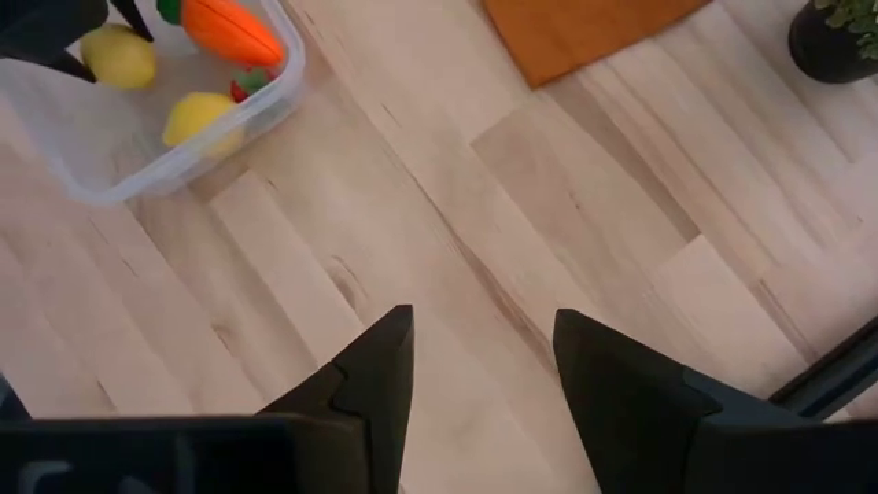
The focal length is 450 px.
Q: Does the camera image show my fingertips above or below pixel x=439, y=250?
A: below
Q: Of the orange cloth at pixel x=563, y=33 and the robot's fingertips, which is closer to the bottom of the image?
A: the robot's fingertips
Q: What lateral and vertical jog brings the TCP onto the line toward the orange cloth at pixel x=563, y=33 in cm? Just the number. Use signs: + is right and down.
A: (8.2, -9.0)
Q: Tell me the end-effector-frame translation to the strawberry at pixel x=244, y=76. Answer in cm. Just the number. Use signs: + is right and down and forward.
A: (-14.0, -6.1, 22.6)
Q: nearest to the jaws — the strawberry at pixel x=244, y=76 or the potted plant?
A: strawberry
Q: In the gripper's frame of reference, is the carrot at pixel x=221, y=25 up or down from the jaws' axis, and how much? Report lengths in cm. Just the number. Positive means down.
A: -9.4
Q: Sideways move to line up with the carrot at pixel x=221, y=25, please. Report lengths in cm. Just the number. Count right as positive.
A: -15.7
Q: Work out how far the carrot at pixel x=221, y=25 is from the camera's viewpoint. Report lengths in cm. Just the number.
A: 30.2
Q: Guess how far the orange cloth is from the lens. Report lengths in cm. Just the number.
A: 32.4
